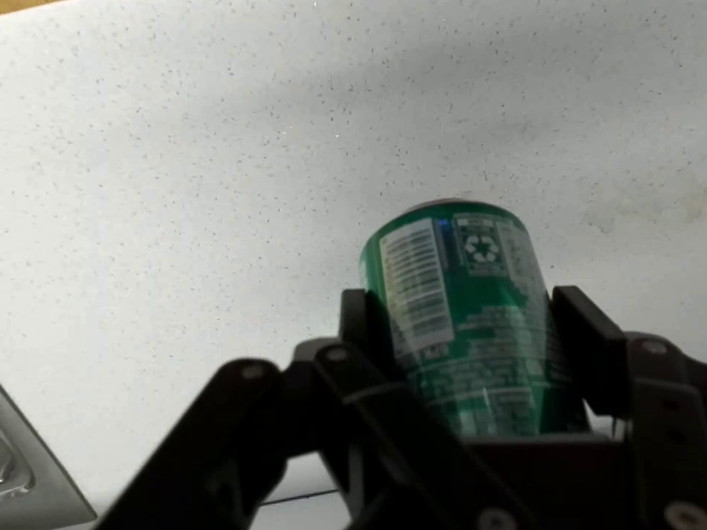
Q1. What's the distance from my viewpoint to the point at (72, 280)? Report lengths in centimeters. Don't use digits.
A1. fifty-four centimetres

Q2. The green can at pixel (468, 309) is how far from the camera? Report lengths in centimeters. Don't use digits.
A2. fourteen centimetres

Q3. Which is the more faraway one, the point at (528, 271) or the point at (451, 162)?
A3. the point at (451, 162)

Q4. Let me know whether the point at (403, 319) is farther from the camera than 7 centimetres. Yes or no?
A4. yes

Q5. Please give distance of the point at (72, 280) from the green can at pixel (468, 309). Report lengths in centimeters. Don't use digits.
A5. fifty-one centimetres

